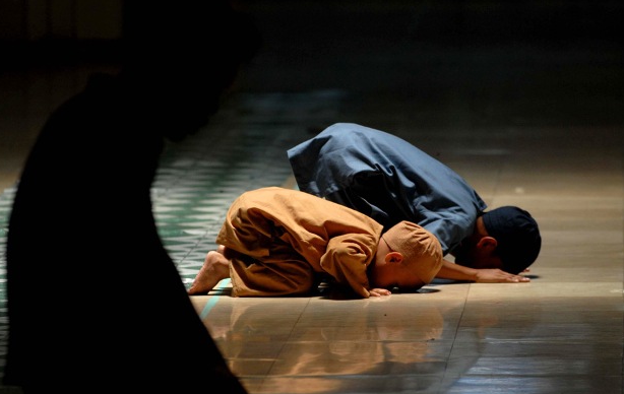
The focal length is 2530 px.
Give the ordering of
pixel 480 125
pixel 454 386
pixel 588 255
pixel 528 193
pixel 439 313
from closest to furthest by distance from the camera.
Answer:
pixel 454 386, pixel 439 313, pixel 588 255, pixel 528 193, pixel 480 125

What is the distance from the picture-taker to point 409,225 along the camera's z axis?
1126 centimetres

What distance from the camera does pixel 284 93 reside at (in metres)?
25.4

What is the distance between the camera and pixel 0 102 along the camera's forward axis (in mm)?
24556

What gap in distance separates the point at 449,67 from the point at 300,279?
58.1 ft

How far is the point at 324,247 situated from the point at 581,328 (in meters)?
1.35

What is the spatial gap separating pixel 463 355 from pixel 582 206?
5664 mm

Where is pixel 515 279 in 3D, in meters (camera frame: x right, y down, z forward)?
(0.95, 0.39, 11.81)

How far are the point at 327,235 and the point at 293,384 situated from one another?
2.25 m

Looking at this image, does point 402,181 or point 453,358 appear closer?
point 453,358

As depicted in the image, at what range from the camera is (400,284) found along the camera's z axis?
37.5ft

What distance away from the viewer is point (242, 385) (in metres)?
8.68

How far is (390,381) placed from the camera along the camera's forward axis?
8945 mm

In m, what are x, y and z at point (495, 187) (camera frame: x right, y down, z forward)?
(1.18, -0.06, 16.22)

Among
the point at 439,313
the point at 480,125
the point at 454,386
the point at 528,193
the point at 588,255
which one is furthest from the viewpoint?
the point at 480,125

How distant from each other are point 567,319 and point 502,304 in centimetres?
57

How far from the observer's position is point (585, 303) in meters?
11.0

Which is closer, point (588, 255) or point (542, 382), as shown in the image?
point (542, 382)

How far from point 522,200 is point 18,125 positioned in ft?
24.0

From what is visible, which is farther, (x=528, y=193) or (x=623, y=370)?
(x=528, y=193)

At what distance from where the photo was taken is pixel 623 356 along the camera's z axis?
31.2 feet

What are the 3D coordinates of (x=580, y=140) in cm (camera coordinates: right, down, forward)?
(209, -44, 1964)

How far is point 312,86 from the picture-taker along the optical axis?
26307mm
